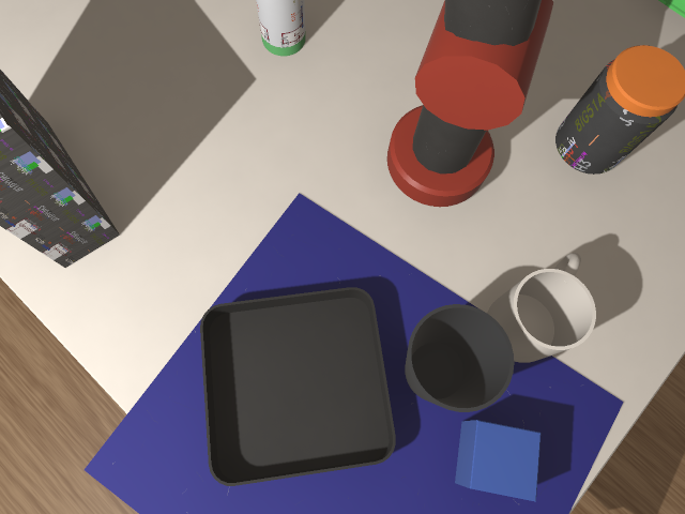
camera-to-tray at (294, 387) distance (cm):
51.5
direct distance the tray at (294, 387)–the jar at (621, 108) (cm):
39.5
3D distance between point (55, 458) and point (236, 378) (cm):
80.0
